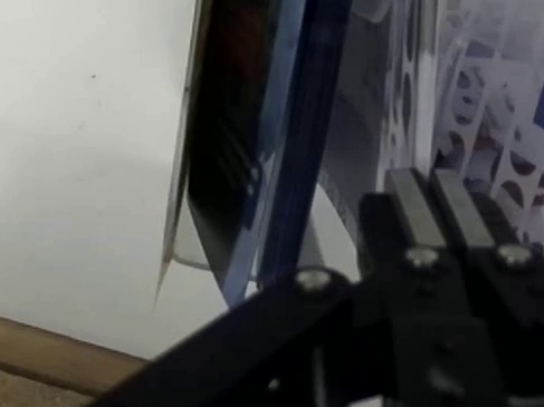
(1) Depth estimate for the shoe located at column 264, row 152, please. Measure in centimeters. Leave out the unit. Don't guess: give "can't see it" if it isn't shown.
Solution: can't see it
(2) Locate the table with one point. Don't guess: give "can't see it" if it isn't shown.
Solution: column 18, row 7
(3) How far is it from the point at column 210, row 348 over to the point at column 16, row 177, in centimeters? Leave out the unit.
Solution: 31.1
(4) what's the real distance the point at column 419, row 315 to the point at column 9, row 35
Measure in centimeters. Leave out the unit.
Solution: 30.9
